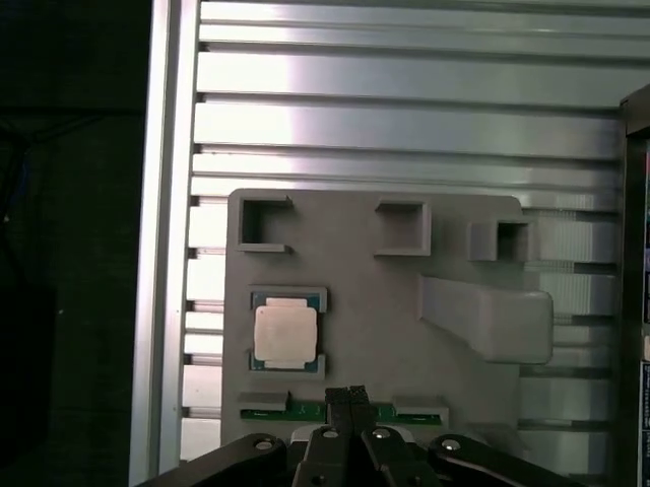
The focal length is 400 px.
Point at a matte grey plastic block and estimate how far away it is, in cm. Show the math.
Location: (504, 325)
Endpoints: (481, 356), (490, 287)
Size in the image = sqrt((490 - 481)^2 + (356 - 287)^2) = 70 px
Actual size: about 2.8 cm
Distance = focal length * actual size / size in the image = 400 * 2.8 / 70 = 16.0 cm
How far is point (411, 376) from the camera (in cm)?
29.5
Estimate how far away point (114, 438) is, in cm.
113.0
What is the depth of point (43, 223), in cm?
115.7
